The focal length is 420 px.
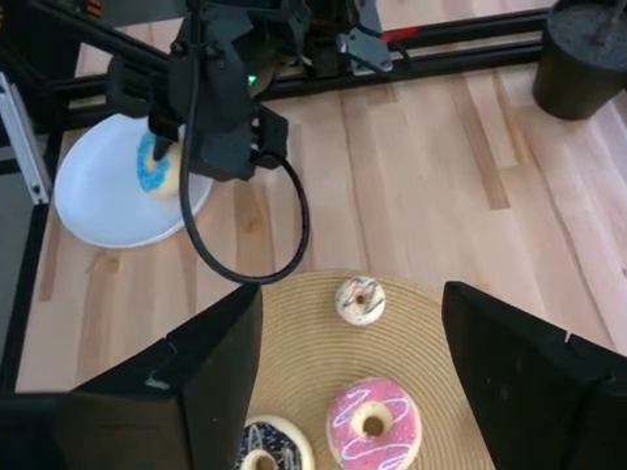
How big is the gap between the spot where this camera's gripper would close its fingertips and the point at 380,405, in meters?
0.289

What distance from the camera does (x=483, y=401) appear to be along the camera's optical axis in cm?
8.9

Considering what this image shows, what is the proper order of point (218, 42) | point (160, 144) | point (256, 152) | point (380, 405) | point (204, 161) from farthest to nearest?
point (160, 144) → point (256, 152) → point (380, 405) → point (204, 161) → point (218, 42)

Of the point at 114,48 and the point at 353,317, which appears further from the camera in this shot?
the point at 114,48

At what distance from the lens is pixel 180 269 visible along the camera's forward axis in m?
0.468

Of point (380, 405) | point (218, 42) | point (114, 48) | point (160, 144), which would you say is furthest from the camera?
point (114, 48)

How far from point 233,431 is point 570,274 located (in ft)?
1.442

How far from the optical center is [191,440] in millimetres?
59

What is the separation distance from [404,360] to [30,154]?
19.06 inches

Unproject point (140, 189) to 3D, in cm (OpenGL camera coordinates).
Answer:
(-20.6, 5.4, -51.1)

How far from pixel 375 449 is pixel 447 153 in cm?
32.8

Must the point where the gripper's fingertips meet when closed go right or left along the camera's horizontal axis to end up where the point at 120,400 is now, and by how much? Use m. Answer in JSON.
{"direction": "left", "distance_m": 0.032}

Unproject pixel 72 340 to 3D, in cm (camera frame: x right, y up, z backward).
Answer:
(-25.1, -11.0, -44.7)

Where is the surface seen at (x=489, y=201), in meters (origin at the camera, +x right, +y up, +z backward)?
(0.194, 0.037, -0.465)

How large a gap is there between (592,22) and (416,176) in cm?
24.8

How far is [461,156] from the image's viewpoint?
1.617 ft

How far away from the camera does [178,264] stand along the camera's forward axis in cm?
47.2

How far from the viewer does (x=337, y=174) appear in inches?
19.67

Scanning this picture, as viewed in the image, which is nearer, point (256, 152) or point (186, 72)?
point (186, 72)

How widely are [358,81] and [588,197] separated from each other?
30.3 centimetres

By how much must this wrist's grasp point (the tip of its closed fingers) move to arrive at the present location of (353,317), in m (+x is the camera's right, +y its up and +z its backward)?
(0.025, -0.061, -0.299)

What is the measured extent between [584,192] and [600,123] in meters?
0.102

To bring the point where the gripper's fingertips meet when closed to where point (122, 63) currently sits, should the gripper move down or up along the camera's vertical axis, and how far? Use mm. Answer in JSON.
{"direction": "up", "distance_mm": 165}

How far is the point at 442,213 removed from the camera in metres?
0.465

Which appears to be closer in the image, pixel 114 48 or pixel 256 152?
pixel 256 152

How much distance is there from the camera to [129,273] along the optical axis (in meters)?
0.473

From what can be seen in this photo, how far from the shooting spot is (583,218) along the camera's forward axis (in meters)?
0.445
